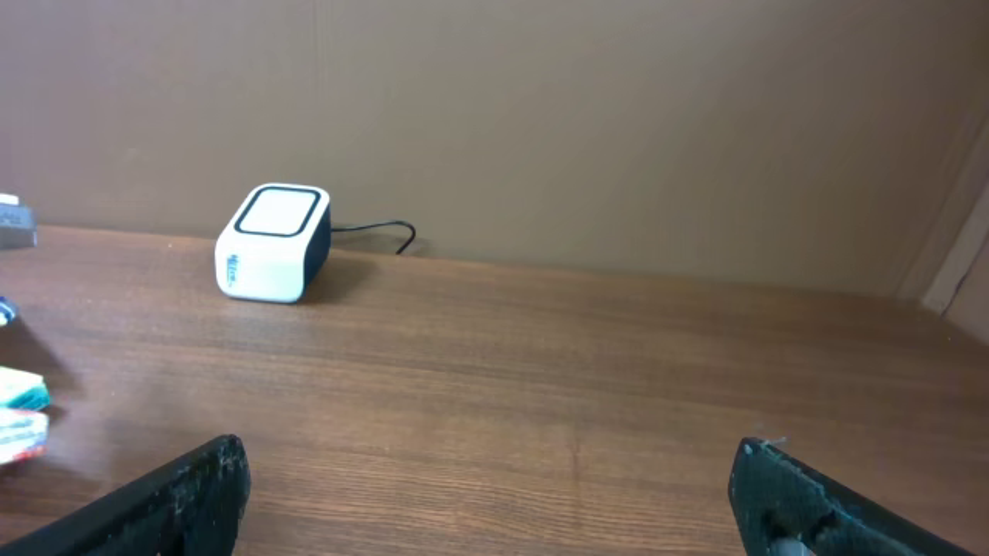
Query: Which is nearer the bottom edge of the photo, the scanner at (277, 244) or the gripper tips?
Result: the gripper tips
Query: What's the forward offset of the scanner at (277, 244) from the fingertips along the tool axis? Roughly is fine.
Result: 382 millimetres
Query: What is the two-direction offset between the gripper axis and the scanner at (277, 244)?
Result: 210 millimetres left, 103 millimetres down
